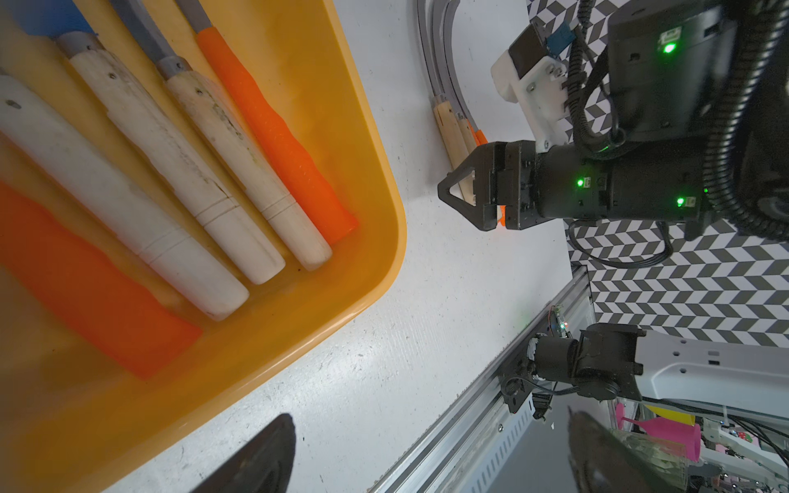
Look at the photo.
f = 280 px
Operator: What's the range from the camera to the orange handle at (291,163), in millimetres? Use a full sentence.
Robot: Seen from the camera, the orange handle at (291,163) lies at a depth of 188 millimeters.
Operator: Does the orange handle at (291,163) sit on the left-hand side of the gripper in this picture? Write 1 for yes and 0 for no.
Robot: 1
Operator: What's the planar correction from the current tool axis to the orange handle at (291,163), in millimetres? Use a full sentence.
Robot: To line the gripper up with the orange handle at (291,163) in its own frame, it should move 80 millimeters to the left and 57 millimeters up.
